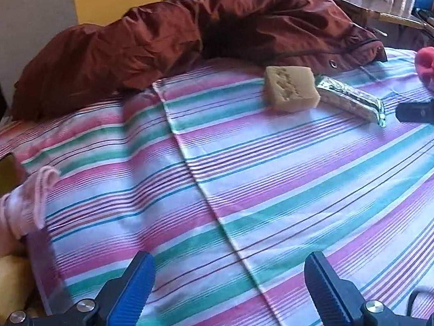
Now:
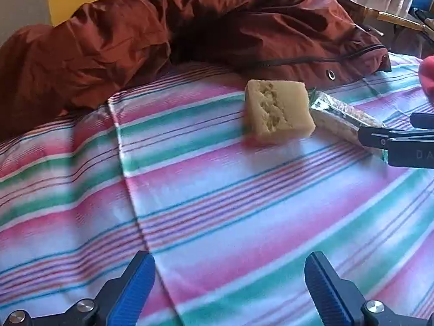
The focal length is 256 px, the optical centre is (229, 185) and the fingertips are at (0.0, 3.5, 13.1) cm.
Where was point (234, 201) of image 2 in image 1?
[261, 149]
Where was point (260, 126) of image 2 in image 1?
[277, 97]
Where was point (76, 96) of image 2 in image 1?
[127, 79]
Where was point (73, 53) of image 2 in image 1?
[129, 43]
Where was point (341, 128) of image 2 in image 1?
[343, 102]
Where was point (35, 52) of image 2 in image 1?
[96, 40]
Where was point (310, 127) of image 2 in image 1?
[316, 98]
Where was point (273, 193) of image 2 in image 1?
[291, 144]
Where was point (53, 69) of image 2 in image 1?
[112, 54]
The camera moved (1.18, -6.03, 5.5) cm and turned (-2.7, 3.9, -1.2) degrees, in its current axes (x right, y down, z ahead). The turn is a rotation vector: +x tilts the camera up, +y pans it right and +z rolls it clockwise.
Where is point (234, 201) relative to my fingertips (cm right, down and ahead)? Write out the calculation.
In image 1: (261, 149)
Lens distortion: small
Corrected for the turn = (261, 149) rotated by (2.7, -3.9, 1.2) degrees = (244, 137)
Disparity in y = 137 - 201 = -64 px
Pixels from centre = 137 - 185 = -48 px
Depth = (focal length * move down - pixels from centre * move ahead) / disparity = (256 * (-6.03) - (-48) * 5.5) / (-64) = (-1543.68 - (-264)) / (-64) = -1279.68 / (-64) = 20.0 cm
Right of the camera = (x - centre x) * depth / focal length = (234 - 229) * 20.0 / 256 = 0.4 cm
Down from the camera = (y - centre y) * depth / focal length = (201 - 185) * 20.0 / 256 = 1.2 cm
From the fingertips = (right, down, depth) - fingertips = (0.4, 1.2, 20.0) - (0.0, 3.5, 13.1) = (0.4, -2.3, 6.9) cm
Would closing now pinch that exact spot? no
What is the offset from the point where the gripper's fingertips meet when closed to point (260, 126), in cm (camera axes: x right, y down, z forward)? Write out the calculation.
In image 1: (277, 97)
Lens distortion: too large to triangulate
Depth ~ 22.1 cm
Right of the camera = (x - centre x) * depth / focal length = (260 - 229) * 22.1 / 256 = 2.7 cm
Down from the camera = (y - centre y) * depth / focal length = (126 - 185) * 22.1 / 256 = -5.1 cm
From the fingertips = (right, down, depth) - fingertips = (2.7, -5.1, 22.1) - (0.0, 3.5, 13.1) = (2.7, -8.6, 9.0) cm
Would closing now pinch that exact spot? no
